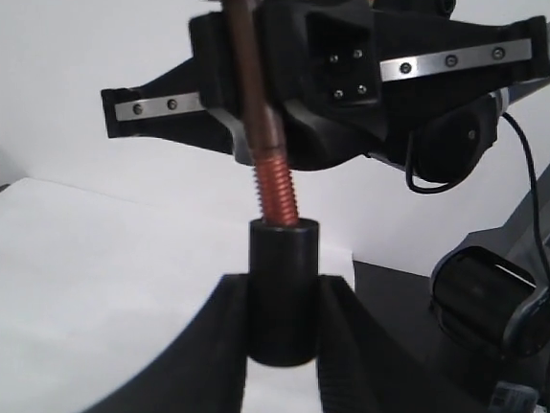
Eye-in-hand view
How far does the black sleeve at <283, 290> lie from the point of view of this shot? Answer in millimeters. 111mm
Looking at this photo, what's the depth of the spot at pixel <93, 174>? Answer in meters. 0.790m
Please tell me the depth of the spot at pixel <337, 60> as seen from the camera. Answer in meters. 0.146m
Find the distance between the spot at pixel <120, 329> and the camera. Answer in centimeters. 52.7cm
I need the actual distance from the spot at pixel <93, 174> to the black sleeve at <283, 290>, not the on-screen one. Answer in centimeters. 74.7cm
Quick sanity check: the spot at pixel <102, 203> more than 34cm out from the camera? Yes
